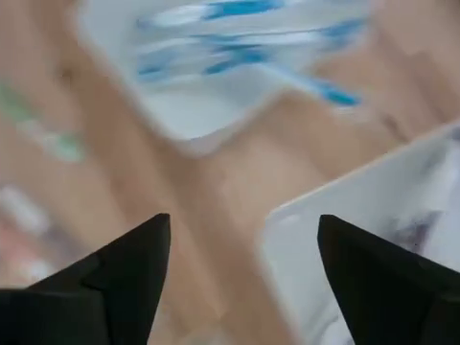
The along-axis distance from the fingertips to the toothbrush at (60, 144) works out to 7.1 inches.
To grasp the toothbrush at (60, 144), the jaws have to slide left.
